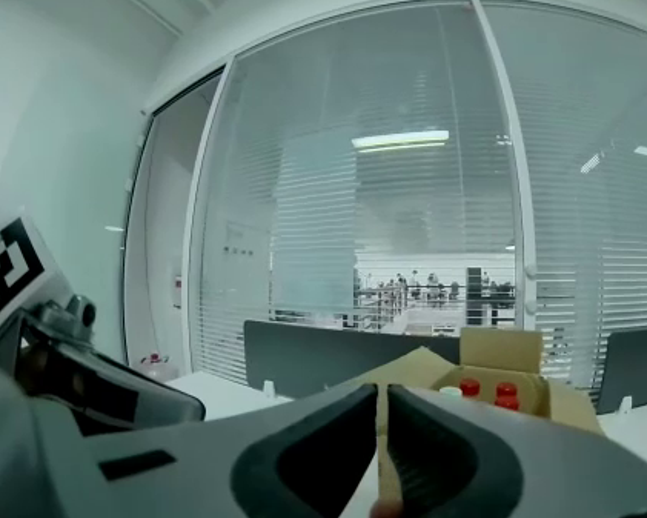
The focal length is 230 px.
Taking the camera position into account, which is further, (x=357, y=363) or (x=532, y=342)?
(x=357, y=363)

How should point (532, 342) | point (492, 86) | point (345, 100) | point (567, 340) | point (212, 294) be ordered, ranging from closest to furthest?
point (532, 342) → point (567, 340) → point (492, 86) → point (345, 100) → point (212, 294)

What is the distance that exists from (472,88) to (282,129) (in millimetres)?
715

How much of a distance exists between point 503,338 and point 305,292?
59.9 cm

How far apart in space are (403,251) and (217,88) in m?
1.307

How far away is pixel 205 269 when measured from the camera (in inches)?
39.91

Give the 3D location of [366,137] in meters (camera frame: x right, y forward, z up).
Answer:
(0.129, 0.718, 0.406)

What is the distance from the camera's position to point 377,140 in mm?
700

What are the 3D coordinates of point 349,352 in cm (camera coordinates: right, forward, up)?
(6.6, 61.8, -26.3)

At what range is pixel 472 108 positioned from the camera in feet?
1.848

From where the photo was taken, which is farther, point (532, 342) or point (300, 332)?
point (300, 332)

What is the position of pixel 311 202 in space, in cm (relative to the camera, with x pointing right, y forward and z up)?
(-4.5, 79.8, 19.4)

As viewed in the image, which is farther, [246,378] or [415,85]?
[246,378]

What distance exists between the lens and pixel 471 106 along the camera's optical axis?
1.857ft

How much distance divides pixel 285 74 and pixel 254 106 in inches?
7.85

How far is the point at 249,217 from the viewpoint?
915mm

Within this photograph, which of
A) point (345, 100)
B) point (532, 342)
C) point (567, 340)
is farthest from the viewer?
point (345, 100)

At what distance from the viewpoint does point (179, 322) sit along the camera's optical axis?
1.986 metres

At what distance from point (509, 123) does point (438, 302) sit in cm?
57.9

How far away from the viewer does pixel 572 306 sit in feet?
1.225

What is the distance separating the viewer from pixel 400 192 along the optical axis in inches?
25.82

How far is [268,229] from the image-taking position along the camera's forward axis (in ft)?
2.856

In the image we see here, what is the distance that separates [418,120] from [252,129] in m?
0.693
